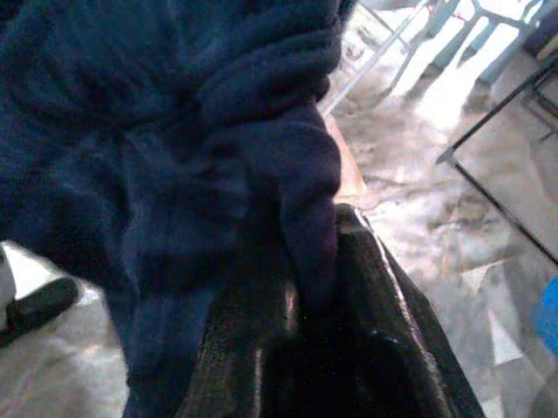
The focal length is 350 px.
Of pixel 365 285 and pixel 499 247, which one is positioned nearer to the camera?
pixel 365 285

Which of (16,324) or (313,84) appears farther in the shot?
(16,324)

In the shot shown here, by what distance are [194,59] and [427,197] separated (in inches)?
45.03

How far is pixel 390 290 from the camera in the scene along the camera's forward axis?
0.06m

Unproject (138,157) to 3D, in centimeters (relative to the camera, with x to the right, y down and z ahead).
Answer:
(-4.0, -1.3, 10.1)

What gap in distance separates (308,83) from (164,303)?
0.07 m

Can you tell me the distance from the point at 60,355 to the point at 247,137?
797 mm

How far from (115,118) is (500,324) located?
111.8cm

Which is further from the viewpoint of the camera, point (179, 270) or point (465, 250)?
point (465, 250)

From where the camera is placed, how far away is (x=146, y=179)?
3.99 inches

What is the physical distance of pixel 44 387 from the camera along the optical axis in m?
0.66

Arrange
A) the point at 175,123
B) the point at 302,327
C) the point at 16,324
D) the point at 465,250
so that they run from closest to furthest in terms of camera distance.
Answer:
the point at 302,327
the point at 175,123
the point at 16,324
the point at 465,250

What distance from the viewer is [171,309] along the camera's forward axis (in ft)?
0.31

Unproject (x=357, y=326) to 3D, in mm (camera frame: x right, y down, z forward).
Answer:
(13, 20, 59)

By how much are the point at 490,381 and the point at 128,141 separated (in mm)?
1051

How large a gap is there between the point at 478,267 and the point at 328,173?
112.5cm

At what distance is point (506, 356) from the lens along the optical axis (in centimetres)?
90.5

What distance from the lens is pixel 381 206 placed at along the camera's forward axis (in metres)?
1.04

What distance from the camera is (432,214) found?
1.08m

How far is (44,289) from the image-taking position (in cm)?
71.4

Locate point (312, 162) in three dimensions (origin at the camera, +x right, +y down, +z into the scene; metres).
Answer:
(0.006, -0.008, 0.067)

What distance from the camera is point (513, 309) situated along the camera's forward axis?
3.211ft

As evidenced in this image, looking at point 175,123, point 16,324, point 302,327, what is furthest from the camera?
point 16,324
